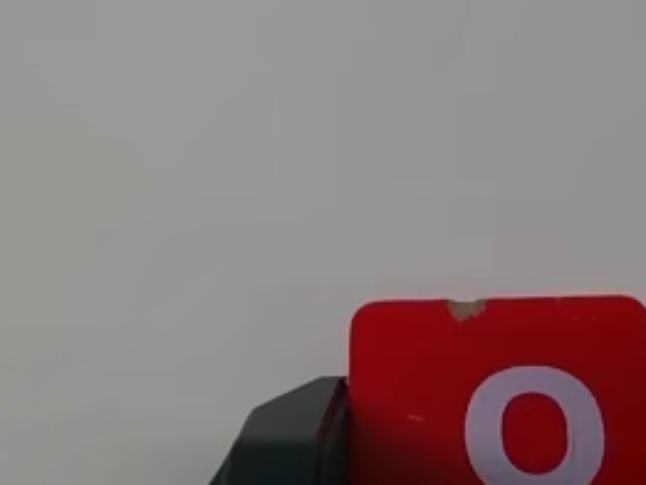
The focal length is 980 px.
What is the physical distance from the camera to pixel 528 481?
8.7 centimetres

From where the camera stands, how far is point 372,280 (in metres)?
0.112

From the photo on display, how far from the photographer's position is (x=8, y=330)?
4.51 inches

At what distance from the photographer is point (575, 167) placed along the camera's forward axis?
116mm

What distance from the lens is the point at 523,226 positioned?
0.113m

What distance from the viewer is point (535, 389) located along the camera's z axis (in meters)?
0.091

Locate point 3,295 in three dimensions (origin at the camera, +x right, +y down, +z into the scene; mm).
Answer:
(-37, 6, 116)

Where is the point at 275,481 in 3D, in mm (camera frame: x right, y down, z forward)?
(-3, 18, 73)

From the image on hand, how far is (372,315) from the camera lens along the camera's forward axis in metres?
0.095

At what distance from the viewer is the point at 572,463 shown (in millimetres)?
87

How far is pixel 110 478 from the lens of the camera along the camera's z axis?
10.6 cm
